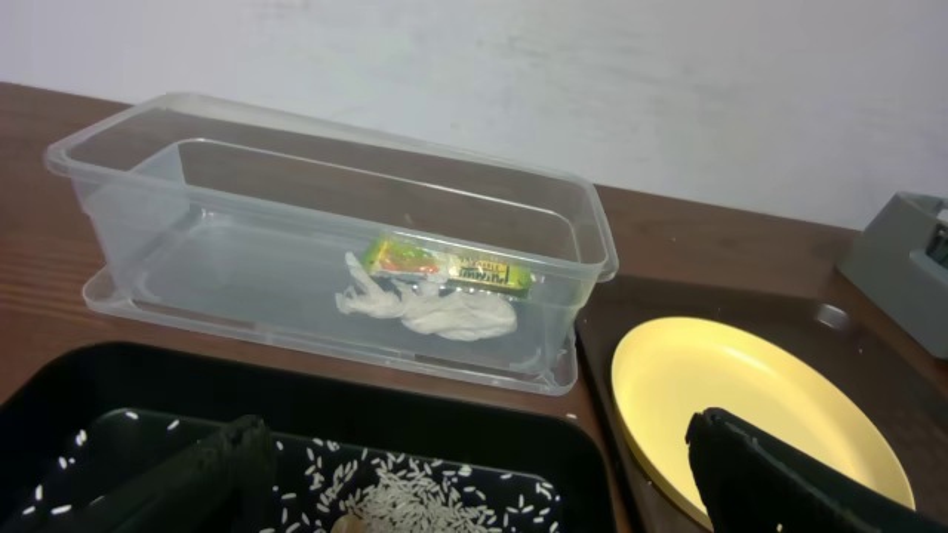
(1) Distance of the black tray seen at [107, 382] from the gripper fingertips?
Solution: 23.2 cm
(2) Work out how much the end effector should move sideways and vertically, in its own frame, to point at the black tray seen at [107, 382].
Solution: 18.3 cm to the left, then 8.3 cm down
